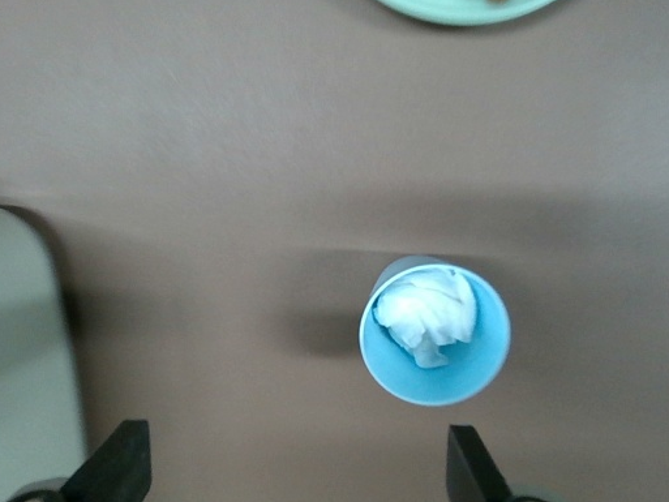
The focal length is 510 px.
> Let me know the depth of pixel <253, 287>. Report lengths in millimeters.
343 mm, roughly.
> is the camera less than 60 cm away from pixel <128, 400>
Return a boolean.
true
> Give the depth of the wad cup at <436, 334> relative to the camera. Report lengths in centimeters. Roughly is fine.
That's 30 cm.
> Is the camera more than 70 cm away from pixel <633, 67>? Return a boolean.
false
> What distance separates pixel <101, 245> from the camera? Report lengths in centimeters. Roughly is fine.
It's 34 cm away.
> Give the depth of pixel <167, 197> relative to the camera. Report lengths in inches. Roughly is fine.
Approximately 13 in.
